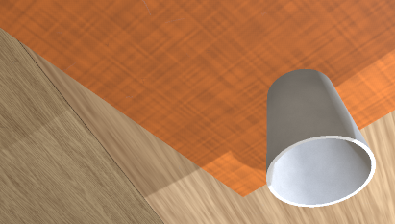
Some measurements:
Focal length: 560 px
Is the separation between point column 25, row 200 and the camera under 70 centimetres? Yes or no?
No

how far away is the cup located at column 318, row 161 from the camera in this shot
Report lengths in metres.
0.486 metres

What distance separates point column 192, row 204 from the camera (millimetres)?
605 millimetres

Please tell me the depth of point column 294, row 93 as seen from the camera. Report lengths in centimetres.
45.8 centimetres

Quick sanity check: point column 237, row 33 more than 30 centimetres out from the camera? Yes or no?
Yes

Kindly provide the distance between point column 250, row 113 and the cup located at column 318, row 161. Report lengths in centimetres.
7.6 centimetres

